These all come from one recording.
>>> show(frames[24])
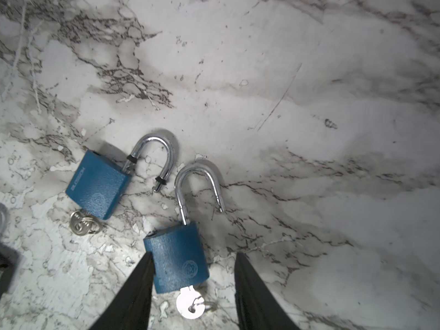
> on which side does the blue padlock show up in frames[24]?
left
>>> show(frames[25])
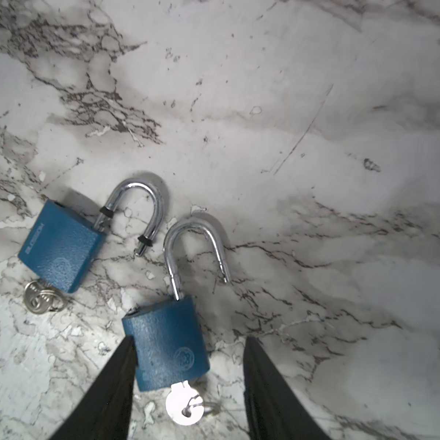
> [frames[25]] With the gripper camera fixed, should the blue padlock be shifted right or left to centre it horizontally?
right
